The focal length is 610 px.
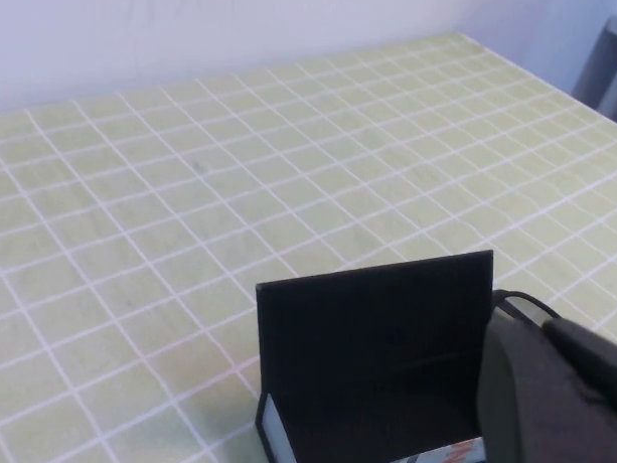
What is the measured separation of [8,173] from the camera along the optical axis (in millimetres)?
539

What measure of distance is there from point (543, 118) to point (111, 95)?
523 millimetres

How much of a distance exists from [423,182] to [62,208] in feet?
1.125

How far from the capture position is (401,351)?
388 mm

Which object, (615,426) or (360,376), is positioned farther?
(360,376)

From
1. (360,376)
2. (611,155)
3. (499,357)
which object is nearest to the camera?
(499,357)

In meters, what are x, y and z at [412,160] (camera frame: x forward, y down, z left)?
(0.654, -0.076, -0.111)

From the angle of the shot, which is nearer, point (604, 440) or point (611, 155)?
point (604, 440)

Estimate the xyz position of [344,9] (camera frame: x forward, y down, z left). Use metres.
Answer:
(0.811, -0.293, -0.048)

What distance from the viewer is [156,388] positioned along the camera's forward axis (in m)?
0.396

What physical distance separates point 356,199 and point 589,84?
929 mm

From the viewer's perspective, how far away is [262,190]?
0.576 m

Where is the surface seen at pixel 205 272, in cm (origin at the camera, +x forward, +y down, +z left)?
(48.0, 3.2, 8.1)

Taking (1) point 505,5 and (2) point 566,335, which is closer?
(2) point 566,335

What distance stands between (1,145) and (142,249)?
0.194 metres

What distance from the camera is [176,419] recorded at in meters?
0.381

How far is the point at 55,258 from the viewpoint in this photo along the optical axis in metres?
0.470

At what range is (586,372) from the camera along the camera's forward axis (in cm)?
9.1

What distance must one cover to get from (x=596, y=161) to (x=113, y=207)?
0.538 metres

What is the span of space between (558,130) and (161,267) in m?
0.529

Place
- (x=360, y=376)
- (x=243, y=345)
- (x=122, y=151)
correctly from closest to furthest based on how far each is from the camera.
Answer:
(x=360, y=376)
(x=243, y=345)
(x=122, y=151)

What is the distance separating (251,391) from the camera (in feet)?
1.316

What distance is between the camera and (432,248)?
0.543 meters
